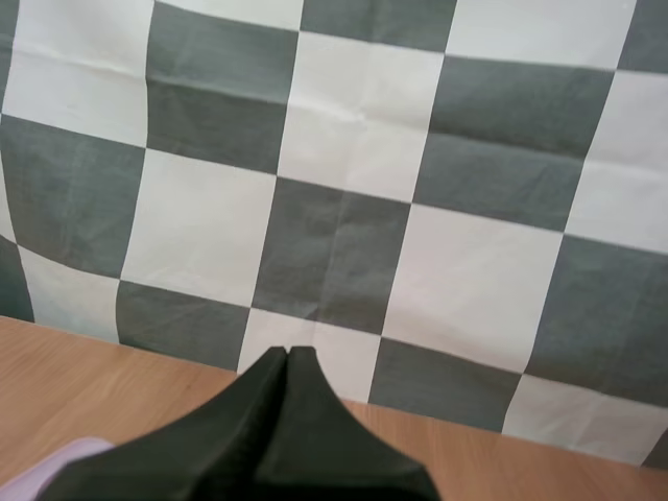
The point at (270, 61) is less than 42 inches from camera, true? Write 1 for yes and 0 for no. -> 1
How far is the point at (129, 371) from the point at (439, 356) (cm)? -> 34.0 centimeters
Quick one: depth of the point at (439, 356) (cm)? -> 45.1 centimeters
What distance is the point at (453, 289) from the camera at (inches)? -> 17.2 inches
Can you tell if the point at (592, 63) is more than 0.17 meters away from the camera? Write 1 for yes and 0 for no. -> 1
